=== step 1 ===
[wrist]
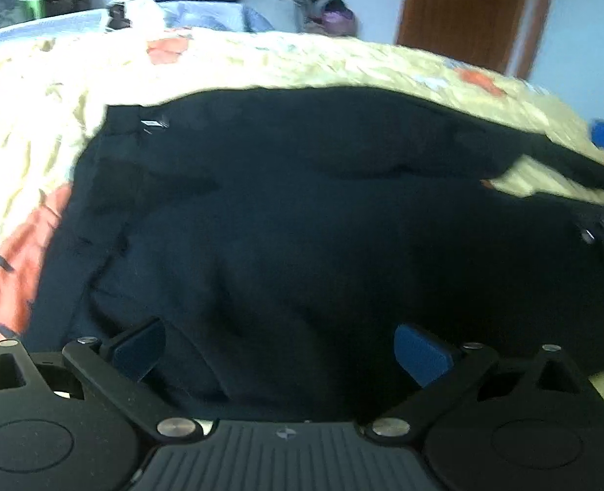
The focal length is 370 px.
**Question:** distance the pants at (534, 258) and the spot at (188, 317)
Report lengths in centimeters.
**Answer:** About 26.4 cm

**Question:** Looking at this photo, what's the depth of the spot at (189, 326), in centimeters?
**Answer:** About 19.0 cm

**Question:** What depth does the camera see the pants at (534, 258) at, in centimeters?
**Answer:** About 25.9 cm

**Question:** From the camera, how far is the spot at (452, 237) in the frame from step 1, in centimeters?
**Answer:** About 26.2 cm

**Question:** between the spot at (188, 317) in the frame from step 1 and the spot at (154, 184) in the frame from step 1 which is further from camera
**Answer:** The spot at (154, 184) in the frame from step 1

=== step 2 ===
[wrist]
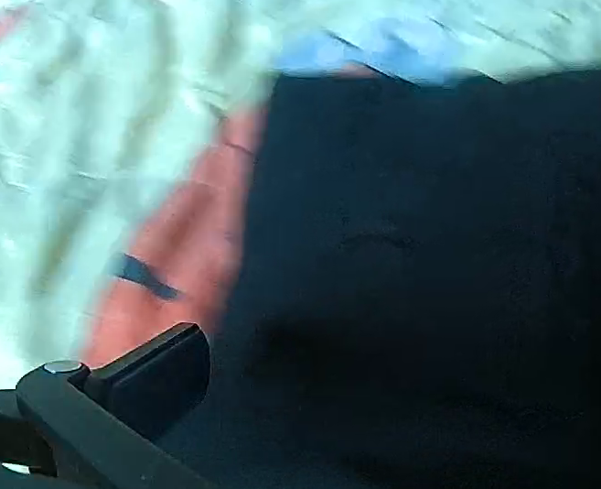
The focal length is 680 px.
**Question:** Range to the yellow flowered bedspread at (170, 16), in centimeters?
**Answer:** About 33.5 cm

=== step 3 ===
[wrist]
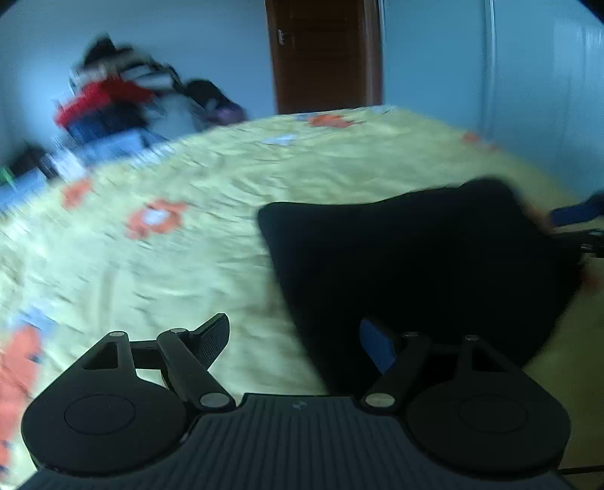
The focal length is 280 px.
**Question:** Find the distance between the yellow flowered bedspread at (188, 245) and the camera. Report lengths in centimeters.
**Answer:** About 27.1 cm

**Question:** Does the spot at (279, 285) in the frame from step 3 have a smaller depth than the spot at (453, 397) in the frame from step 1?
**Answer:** No

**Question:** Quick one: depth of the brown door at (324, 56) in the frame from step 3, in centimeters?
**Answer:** About 214.4 cm

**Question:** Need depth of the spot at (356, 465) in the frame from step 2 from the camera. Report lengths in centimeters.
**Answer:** About 15.8 cm

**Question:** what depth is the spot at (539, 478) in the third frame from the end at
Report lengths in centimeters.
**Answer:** About 4.1 cm

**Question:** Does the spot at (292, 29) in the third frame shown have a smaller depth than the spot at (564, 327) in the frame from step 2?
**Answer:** No

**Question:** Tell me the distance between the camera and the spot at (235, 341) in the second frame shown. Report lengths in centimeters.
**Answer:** About 19.1 cm

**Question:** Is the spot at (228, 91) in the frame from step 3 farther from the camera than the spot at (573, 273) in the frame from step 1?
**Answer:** Yes

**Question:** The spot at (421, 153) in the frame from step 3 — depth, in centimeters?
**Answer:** About 40.8 cm

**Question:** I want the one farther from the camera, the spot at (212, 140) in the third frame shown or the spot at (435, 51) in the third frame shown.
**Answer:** The spot at (435, 51) in the third frame shown

